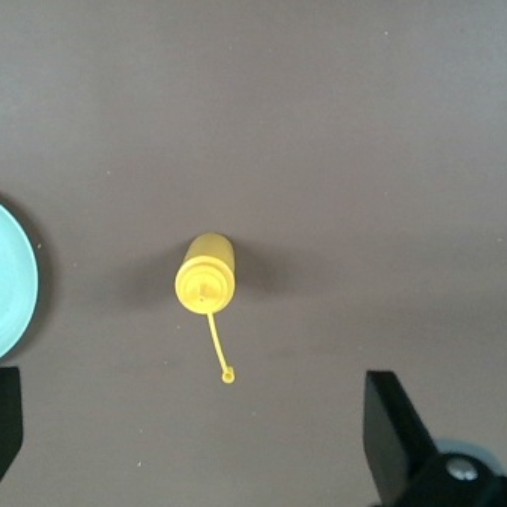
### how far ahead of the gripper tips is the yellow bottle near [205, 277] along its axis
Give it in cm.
29.0

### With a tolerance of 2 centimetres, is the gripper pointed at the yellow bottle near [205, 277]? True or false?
false

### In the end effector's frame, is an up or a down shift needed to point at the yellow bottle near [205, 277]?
down

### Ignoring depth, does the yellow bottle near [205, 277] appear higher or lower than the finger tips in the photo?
higher

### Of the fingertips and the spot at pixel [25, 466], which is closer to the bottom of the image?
the spot at pixel [25, 466]

